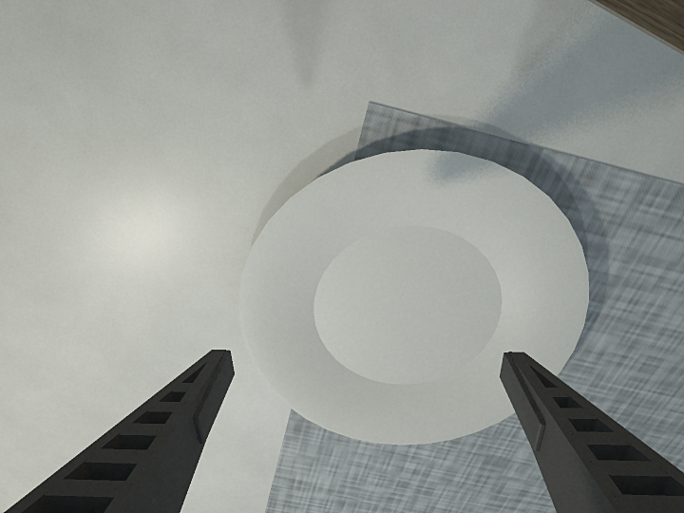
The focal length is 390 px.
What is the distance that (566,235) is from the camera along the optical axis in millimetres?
200

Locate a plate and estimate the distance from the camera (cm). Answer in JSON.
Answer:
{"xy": [410, 294], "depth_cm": 23.2}

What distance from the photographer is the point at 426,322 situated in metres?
0.239

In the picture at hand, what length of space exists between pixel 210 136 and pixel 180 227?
0.056 metres

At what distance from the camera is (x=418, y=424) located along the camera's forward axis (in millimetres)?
263

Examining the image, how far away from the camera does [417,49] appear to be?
0.182 m

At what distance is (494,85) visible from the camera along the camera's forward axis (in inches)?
7.37

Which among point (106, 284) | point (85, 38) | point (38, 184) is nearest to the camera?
point (85, 38)

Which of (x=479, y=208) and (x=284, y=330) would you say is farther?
(x=284, y=330)

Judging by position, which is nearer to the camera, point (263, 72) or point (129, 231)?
point (263, 72)

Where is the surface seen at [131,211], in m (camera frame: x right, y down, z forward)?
(-0.119, -0.025, 0.220)

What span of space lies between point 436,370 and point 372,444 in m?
0.085

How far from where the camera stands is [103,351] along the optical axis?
263mm

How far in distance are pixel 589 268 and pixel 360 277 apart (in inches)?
5.21

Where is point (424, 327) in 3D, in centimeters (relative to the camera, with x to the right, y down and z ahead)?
(5.1, 4.4, 24.1)

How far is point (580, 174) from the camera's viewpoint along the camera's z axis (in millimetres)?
203

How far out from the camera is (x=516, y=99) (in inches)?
7.46

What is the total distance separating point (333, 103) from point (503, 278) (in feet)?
0.443
